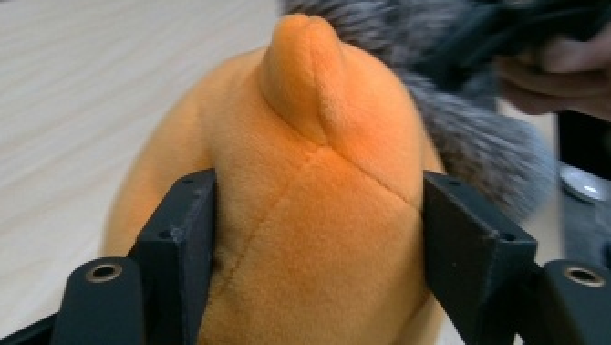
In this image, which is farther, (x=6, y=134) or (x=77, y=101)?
(x=77, y=101)

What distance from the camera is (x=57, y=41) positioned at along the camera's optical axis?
314 millimetres

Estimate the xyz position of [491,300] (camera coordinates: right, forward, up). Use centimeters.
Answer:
(3.3, 7.2, -2.3)

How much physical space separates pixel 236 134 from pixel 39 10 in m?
0.368

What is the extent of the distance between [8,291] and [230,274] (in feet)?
0.459

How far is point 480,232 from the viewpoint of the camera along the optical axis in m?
0.073

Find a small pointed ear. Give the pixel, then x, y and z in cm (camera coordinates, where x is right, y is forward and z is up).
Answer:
(307,72), at (0.0, 8.3, 2.1)

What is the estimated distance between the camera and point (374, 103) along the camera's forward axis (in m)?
0.088

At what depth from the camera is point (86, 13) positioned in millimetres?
359

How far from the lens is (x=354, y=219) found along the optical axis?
8.3 cm

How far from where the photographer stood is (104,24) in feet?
1.150

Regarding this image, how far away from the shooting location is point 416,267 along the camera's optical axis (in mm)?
89

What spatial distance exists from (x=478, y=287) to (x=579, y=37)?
12.0 cm

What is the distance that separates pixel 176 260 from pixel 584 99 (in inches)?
9.07

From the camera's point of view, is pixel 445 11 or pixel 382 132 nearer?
pixel 382 132

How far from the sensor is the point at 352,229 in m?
0.083

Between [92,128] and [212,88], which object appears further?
[92,128]

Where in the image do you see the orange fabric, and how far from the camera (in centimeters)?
[314, 229], 8.2 centimeters

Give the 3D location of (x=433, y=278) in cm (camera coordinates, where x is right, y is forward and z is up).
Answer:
(2.8, 8.8, -2.3)
